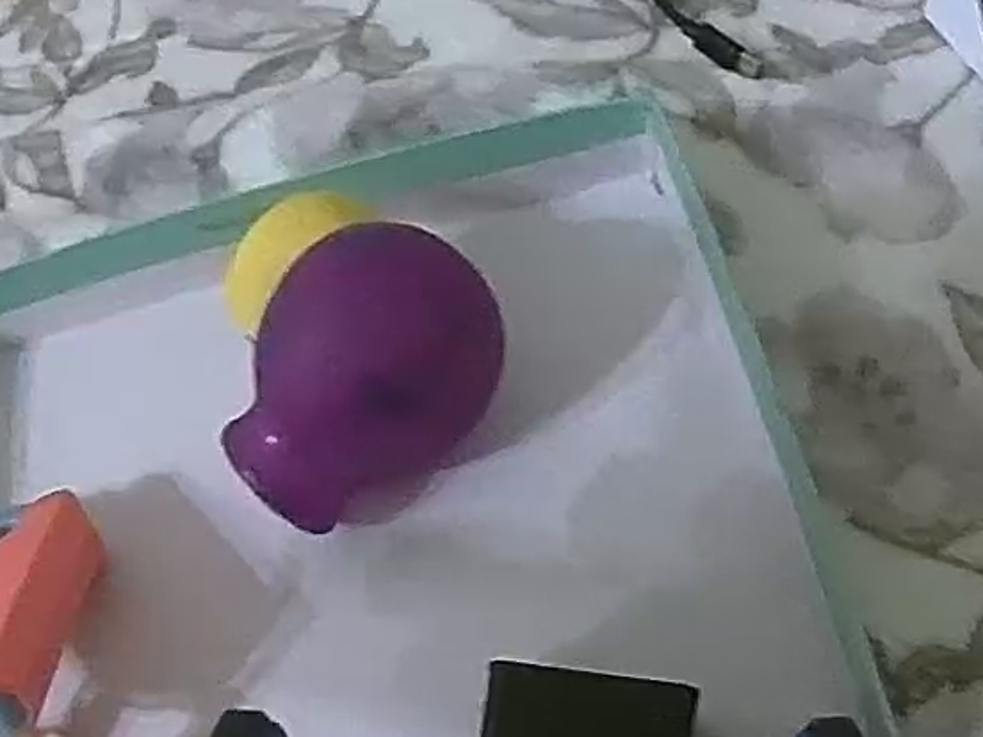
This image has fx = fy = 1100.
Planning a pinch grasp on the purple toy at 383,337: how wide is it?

Somewhere near 7.0 cm.

